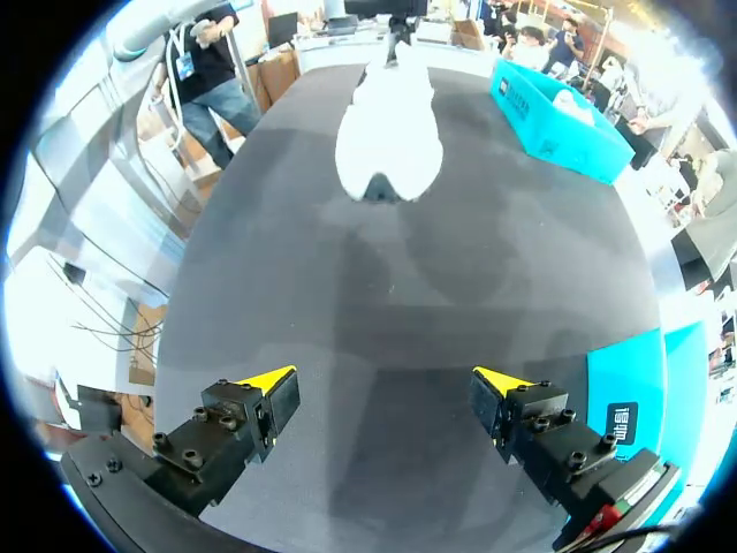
Which has the lower depth value, the surface at (x=237, y=145) or the surface at (x=462, y=370)?
the surface at (x=462, y=370)
Measure the straight-line distance from the surface at (x=455, y=455) to the surface at (x=427, y=157).
30.5 centimetres
Of the two, the surface at (x=480, y=275) and the surface at (x=364, y=469), which is closest to the camera?
the surface at (x=364, y=469)
